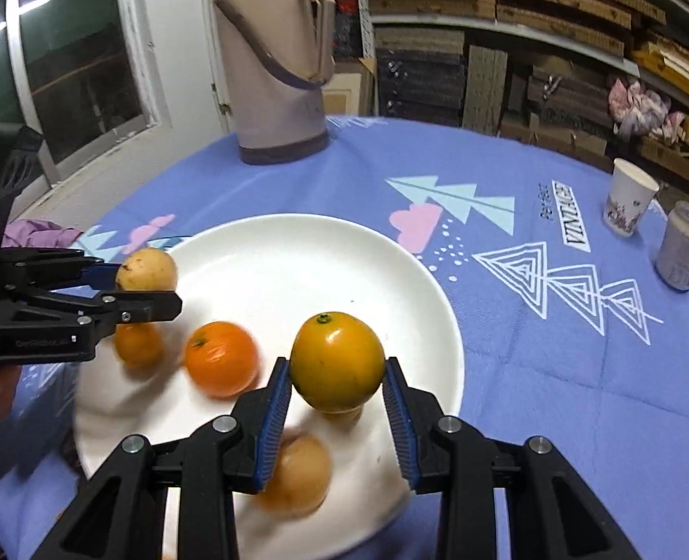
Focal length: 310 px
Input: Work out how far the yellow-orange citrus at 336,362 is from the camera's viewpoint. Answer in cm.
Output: 11
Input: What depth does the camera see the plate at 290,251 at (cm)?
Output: 25
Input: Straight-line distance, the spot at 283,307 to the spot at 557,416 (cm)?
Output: 21
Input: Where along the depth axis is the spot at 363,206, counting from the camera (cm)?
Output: 33
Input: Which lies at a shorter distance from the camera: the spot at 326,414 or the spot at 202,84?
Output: spot at 326,414
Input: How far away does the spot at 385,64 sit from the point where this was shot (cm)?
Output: 111
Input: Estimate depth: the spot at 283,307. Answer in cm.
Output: 22
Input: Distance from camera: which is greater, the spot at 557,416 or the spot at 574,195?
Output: spot at 574,195
